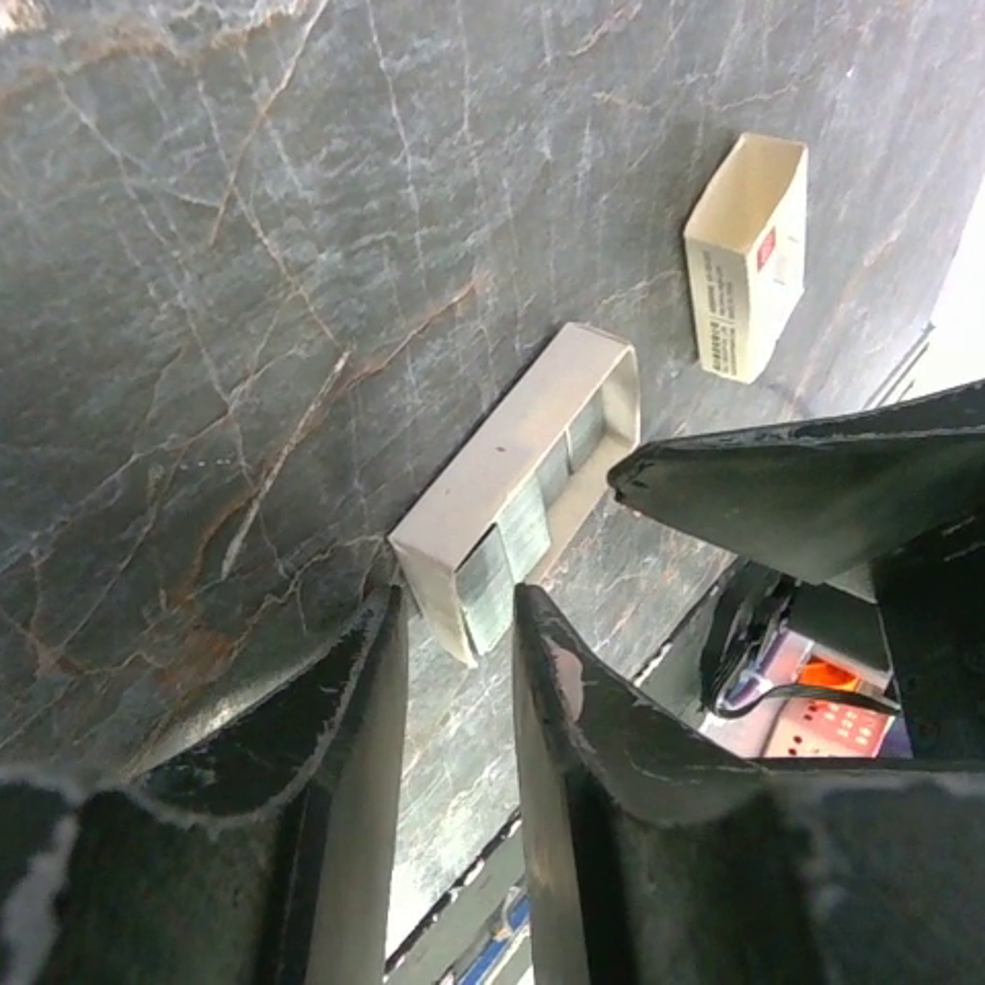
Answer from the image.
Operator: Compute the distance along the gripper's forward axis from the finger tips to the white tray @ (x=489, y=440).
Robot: Roughly 23 mm.
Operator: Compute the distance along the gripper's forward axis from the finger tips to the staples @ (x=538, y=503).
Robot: Roughly 17 mm.
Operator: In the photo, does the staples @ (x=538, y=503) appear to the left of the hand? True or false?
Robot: False.
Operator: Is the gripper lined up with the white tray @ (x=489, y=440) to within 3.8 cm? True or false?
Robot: True.
